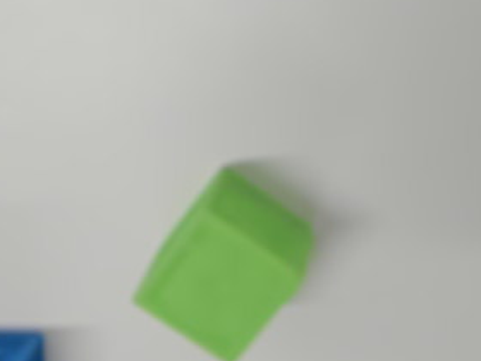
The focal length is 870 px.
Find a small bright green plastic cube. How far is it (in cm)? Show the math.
Pixel: (227, 267)
Endpoints: (185, 334), (274, 200)
Apparent size = √((274 - 185)² + (334 - 200)²) = 161 px
Actual size ≈ 7.5 cm
Distance = focal length × actual size / apparent size = 870 × 7.5 / 161 = 40.5 cm
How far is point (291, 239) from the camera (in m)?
0.40
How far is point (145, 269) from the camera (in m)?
0.43
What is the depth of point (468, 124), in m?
0.41
